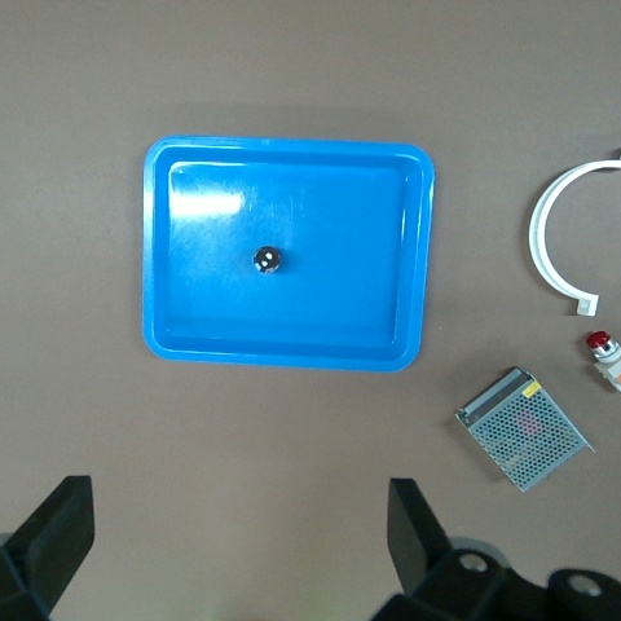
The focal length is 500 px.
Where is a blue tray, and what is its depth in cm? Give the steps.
Location: (340, 210)
Edges: (143, 246), (426, 259)
Apparent size = √((426 - 143)² + (259 - 246)²) = 283 px
Real size ≈ 33.6 cm
Depth = focal length × real size / apparent size = 500 × 33.6 / 283 = 59.4 cm
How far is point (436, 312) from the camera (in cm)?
62.1
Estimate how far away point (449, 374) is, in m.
0.631
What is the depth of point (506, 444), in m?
0.599
